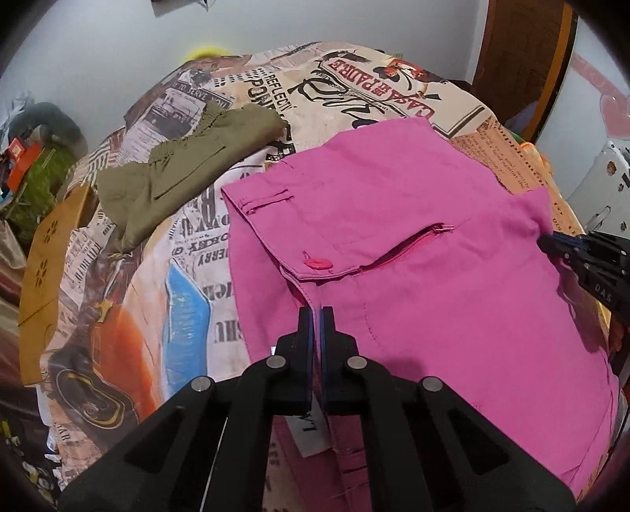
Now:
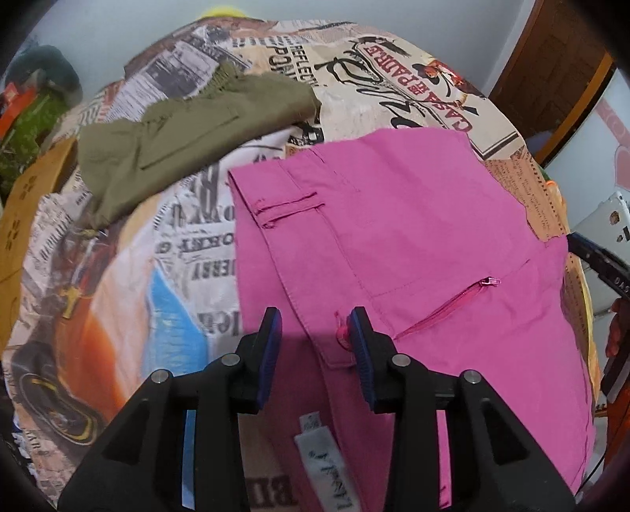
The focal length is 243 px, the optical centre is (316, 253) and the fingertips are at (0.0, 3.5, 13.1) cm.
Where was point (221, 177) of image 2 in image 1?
[216, 194]
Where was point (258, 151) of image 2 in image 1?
[242, 170]
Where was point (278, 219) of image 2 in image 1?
[257, 207]
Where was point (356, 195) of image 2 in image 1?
[321, 185]
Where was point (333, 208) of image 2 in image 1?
[301, 197]
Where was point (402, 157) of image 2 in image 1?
[359, 152]
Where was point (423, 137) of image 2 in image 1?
[378, 130]
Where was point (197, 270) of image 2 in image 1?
[201, 259]
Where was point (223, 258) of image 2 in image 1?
[220, 248]
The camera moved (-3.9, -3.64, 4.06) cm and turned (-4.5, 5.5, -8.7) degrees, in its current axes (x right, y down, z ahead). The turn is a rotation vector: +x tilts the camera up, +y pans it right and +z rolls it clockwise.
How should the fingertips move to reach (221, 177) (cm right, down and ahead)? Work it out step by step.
Same point in image 1: (216, 194)
Lens distortion: small
Corrected for the turn = (216, 194) rotated by (4.5, -5.5, 8.7) degrees = (197, 153)
Disparity in x = 197 - 221 = -24 px
Pixels from centre = 197 - 316 = -119 px
Depth = (focal length * move right - pixels from centre * move ahead) / disparity = (243 * (-3.9) - (-119) * 4.06) / (-24) = (-947.7 - (-483.14)) / (-24) = -464.56 / (-24) = 19.4 cm
Right of the camera ≈ -8.4 cm
Down from the camera ≈ -6.7 cm
Offset = (right, down, depth) - fingertips = (-8.4, -6.7, 19.4) - (0.0, 3.5, 13.1) = (-8.4, -10.2, 6.3) cm
Is that point where the fingertips would close? no
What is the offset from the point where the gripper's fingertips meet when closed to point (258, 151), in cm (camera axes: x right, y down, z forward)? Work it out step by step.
Same point in image 1: (242, 170)
Lens distortion: small
Corrected for the turn = (242, 170) rotated by (4.5, -5.5, 8.7) degrees = (229, 132)
Disparity in x = 229 - 258 = -29 px
Pixels from centre = 229 - 316 = -87 px
Depth = (focal length * move right - pixels from centre * move ahead) / disparity = (243 * (-3.9) - (-87) * 4.06) / (-29) = (-947.7 - (-353.22)) / (-29) = -594.48 / (-29) = 20.5 cm
Right of the camera ≈ -5.4 cm
Down from the camera ≈ -9.5 cm
Offset = (right, down, depth) - fingertips = (-5.4, -9.5, 20.5) - (0.0, 3.5, 13.1) = (-5.4, -13.0, 7.4) cm
Is that point where the fingertips would close? no
